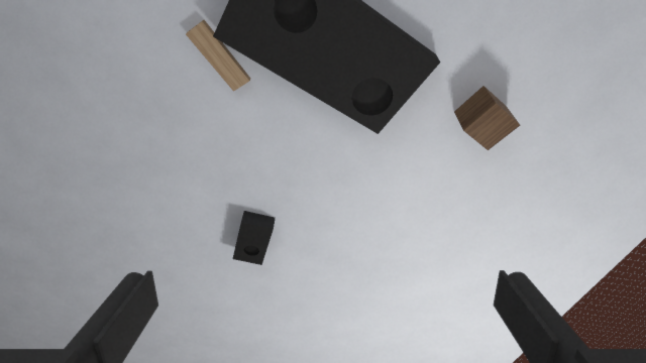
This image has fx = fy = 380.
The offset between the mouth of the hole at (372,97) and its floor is 9 millimetres.
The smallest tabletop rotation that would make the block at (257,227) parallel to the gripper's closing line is 73 deg.
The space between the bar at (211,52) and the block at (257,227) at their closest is 166 millimetres.
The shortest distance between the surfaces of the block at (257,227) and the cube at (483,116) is 247 millimetres.
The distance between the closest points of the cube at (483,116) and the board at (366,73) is 56 millimetres.
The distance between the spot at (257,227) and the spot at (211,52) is 213 millimetres.
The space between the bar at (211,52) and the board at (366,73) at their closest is 4 millimetres.
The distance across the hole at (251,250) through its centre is 20 millimetres.
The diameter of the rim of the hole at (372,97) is 38 millimetres.
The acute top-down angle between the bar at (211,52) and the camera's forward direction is 34 deg.
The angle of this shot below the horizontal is 51 deg.
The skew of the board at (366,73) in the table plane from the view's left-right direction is 33 deg.
